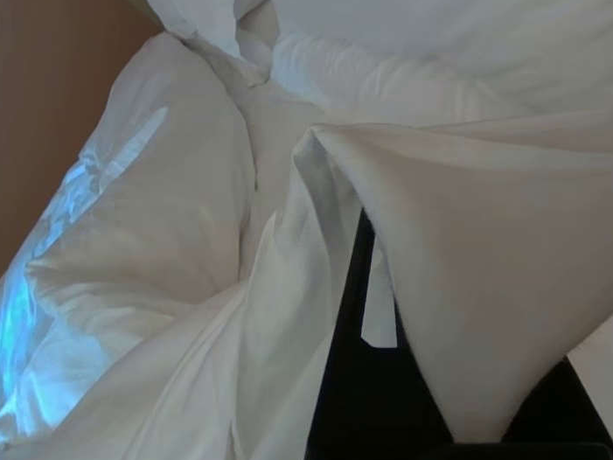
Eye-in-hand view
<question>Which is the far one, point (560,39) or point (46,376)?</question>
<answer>point (46,376)</answer>
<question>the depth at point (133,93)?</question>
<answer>59.5 inches</answer>
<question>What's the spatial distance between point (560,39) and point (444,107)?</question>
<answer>5.8 inches</answer>
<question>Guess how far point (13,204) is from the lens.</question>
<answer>90.9 inches</answer>
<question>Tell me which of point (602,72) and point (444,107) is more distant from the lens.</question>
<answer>point (444,107)</answer>
